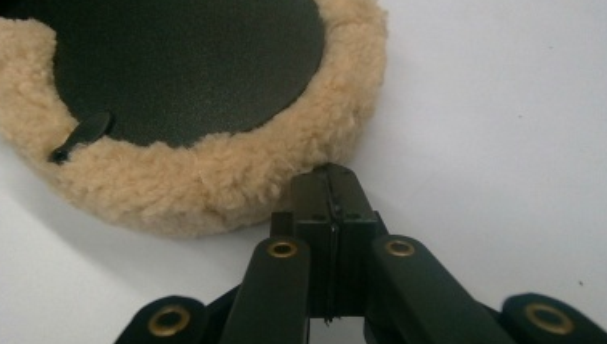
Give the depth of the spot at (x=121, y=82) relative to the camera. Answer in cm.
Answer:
9.7 cm
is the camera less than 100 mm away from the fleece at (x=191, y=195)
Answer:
yes
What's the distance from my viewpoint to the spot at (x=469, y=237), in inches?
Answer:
4.6 in
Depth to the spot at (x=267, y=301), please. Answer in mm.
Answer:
56 mm
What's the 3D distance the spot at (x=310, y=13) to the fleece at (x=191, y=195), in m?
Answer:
0.067 m
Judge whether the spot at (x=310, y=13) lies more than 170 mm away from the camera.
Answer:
no
